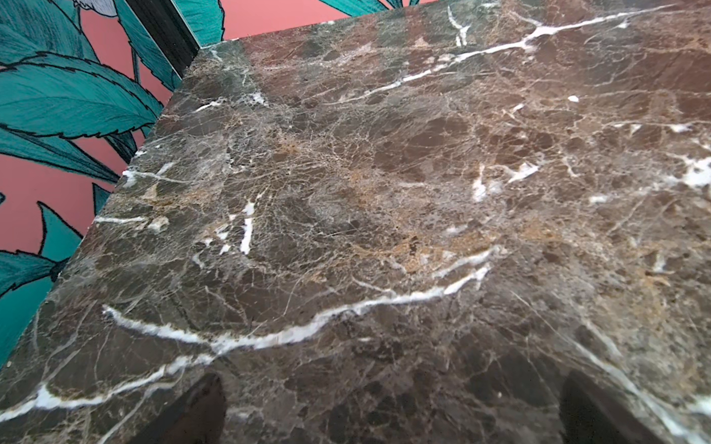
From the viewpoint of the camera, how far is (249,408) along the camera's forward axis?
0.167m

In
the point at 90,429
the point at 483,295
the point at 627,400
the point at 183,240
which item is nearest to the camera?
the point at 627,400

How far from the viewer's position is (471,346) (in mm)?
152

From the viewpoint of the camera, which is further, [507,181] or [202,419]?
[507,181]

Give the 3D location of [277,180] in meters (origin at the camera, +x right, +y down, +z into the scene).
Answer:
(-0.053, -0.028, 0.247)

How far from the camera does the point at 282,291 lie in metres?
0.196

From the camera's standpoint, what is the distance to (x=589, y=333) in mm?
141

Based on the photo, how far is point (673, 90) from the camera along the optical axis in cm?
19.4

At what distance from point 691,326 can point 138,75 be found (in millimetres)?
474

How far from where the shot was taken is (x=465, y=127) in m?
0.225

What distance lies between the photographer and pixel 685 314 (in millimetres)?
133

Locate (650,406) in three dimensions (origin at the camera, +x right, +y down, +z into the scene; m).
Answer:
(0.113, 0.066, 0.122)

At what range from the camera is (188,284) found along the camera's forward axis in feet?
0.708

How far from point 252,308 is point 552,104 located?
0.224m

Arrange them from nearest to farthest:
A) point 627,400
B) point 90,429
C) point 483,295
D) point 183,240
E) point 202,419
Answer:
point 202,419 < point 627,400 < point 483,295 < point 90,429 < point 183,240

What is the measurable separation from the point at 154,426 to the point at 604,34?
338 millimetres

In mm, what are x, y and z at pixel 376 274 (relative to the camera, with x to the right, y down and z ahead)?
(12, 26, 184)

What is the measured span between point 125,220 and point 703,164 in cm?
36.6

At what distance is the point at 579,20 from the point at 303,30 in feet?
0.897

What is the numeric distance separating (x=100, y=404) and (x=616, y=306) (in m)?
0.249

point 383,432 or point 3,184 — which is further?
point 3,184

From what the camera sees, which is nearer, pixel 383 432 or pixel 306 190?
pixel 383 432

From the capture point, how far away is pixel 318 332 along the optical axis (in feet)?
0.580
